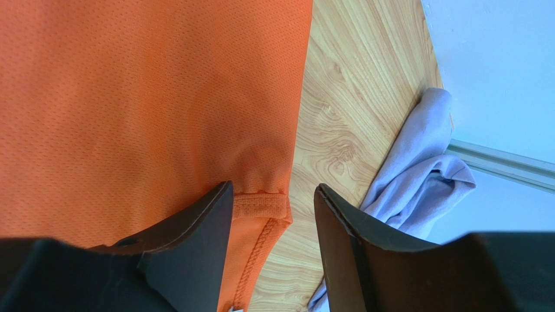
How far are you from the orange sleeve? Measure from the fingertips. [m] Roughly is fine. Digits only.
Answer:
0.08
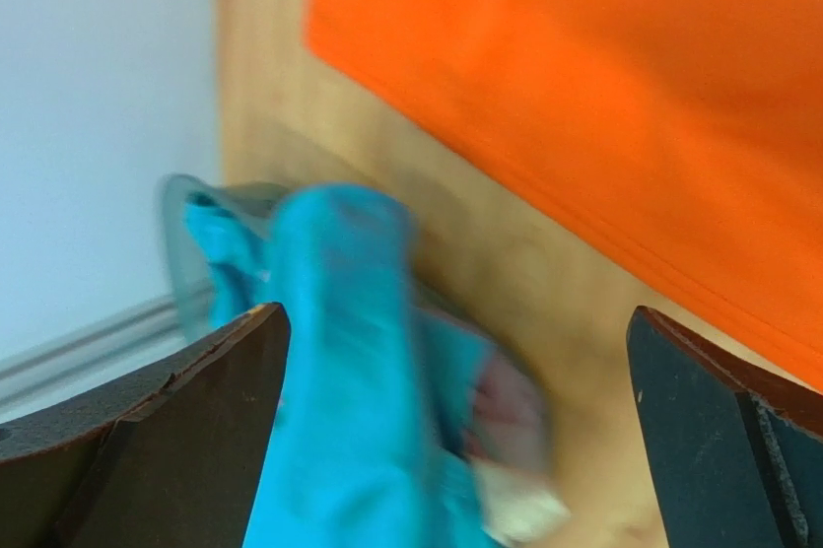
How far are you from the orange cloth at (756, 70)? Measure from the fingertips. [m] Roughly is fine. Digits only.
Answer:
0.16
